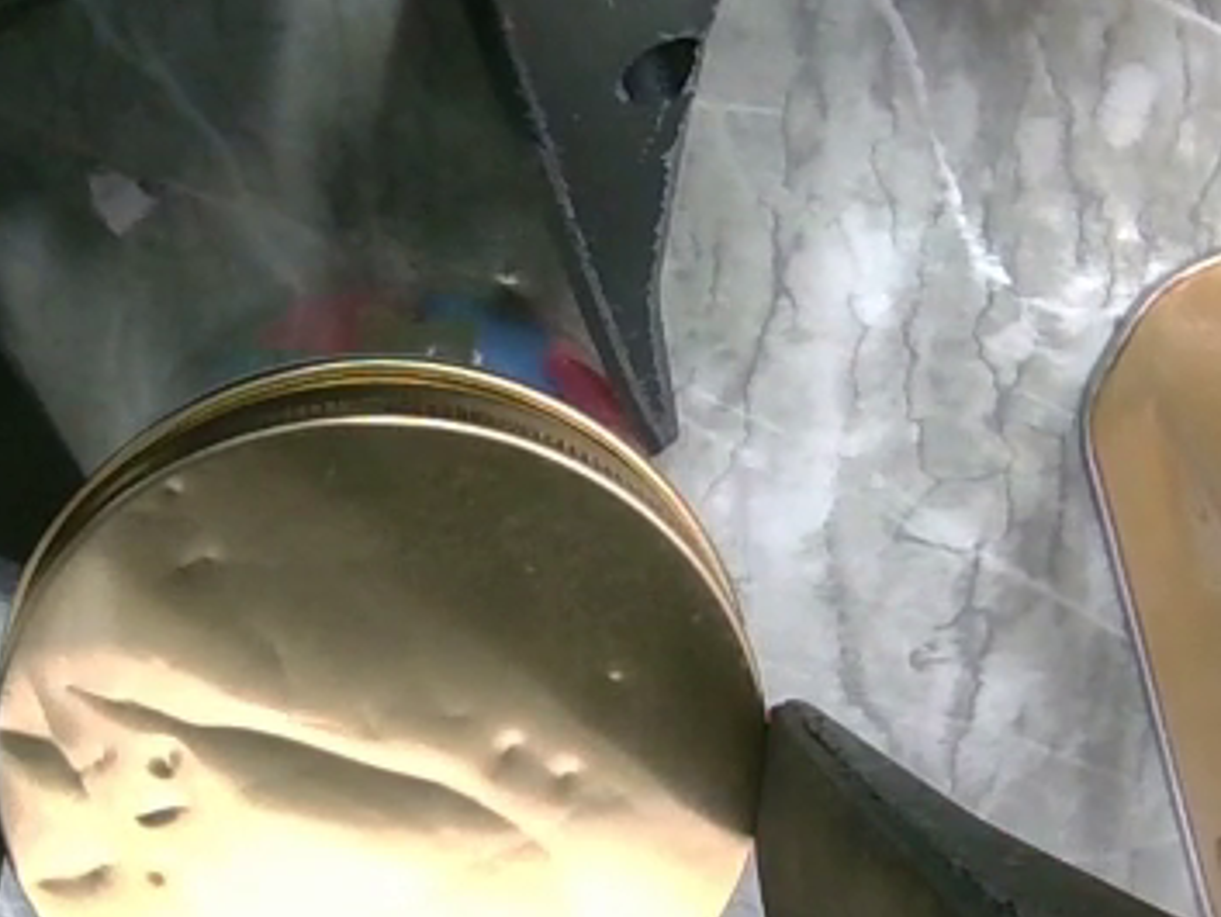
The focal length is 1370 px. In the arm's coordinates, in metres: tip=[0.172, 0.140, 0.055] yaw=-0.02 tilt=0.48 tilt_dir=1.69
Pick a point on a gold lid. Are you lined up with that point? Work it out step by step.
Gold lid: at (378, 728)
Going straight down, the gripper lands at: (376, 732)
Offset right in the image ≈ 0.002 m
Offset up in the image ≈ 0.006 m
Image right, in the arm's axes = (cos(yaw), sin(yaw)) = (cos(-0.02), sin(-0.02)) = (1.000, -0.020)
Image up, in the arm's axes = (-sin(yaw), cos(yaw)) = (0.020, 1.000)
Move = offset right × image right + offset up × image up = 0.002 × (1.000, -0.020) + 0.006 × (0.020, 1.000) = (0.002, 0.006) m
Goal = tip + move = (0.172, 0.140) + (0.002, 0.006) = (0.174, 0.146) m
Length of the move = √(0.002² + 0.006²) = 0.006 m
Lined up (within 0.02 m)? 0.006 < 0.02, so yes
